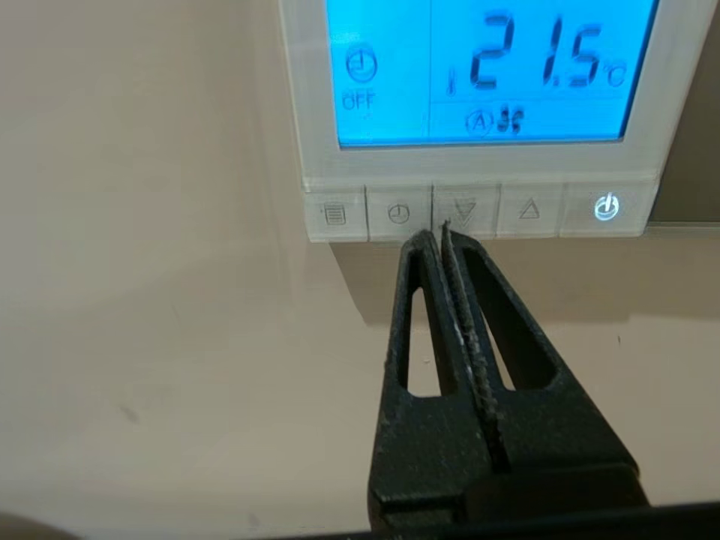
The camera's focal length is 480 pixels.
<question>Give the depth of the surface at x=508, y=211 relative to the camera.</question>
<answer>Approx. 111 mm.</answer>
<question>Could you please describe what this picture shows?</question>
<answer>A black gripper is positioned just below the row of buttons on a pale control panel with a lit blue display, mounted on a plain, light-coloured surface.</answer>
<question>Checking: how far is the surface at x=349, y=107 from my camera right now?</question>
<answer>Approx. 100 mm.</answer>
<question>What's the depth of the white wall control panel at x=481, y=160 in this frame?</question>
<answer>Approx. 105 mm.</answer>
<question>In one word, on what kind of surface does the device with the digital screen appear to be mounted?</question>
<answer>Wall</answer>
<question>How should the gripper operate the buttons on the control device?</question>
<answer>It should keep its fingers closed and press the chosen button gently with the tips.</answer>
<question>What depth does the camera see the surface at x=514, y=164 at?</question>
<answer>Approx. 105 mm.</answer>
